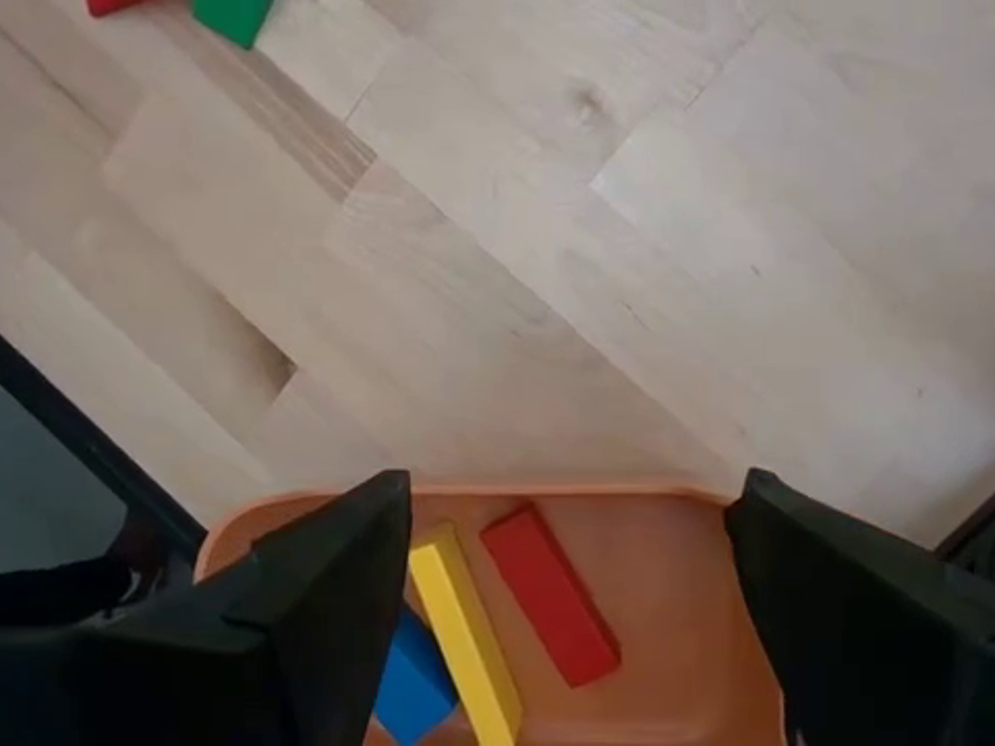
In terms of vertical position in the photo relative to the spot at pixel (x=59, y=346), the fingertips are further down.
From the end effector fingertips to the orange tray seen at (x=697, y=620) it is 206 mm.
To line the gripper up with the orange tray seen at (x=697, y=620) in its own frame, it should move 67 mm to the right and 141 mm down.
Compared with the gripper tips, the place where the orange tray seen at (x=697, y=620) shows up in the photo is lower.
